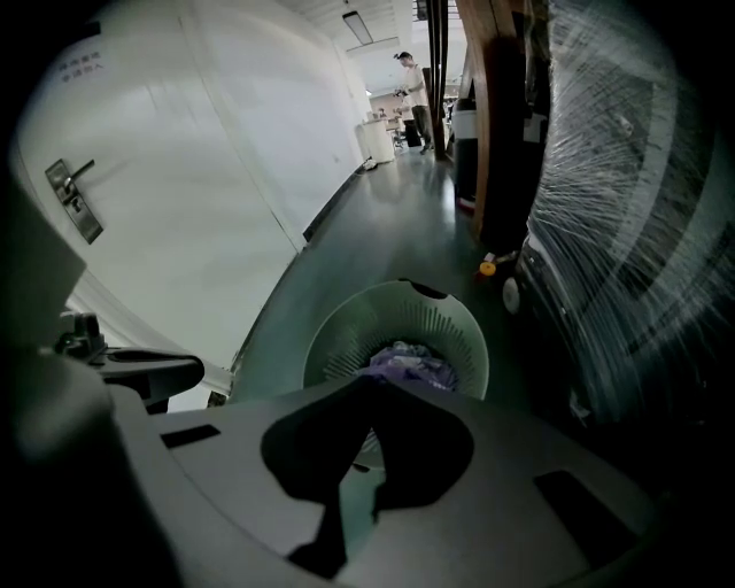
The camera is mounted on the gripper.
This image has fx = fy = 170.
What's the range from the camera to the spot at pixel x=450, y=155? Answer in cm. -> About 174.9 cm.
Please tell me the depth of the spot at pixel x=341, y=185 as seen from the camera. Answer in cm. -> About 184.7 cm.
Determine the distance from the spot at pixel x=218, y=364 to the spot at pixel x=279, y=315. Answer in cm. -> About 39.2 cm.
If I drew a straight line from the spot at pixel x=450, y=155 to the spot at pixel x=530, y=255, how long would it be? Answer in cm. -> About 220.0 cm.
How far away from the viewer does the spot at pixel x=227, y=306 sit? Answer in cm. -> About 70.3 cm.
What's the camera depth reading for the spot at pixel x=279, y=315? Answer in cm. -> About 84.8 cm.
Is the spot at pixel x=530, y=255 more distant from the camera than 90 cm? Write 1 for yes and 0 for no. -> 0
